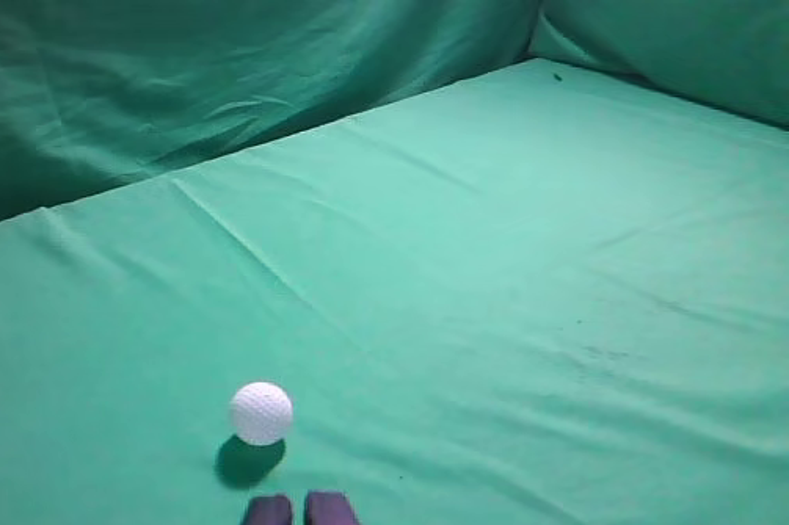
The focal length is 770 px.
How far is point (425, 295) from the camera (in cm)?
60.9
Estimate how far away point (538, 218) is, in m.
0.692
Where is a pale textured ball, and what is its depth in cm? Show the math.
Location: (261, 406)
Opposite edges: (261, 383), (261, 445)
Size in pixels = 445 - 383 = 62 px
Physical size ≈ 3.8 cm
Depth = focal length × physical size / size in pixels = 770 × 3.8 / 62 = 47.2 cm
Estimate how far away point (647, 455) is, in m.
0.469
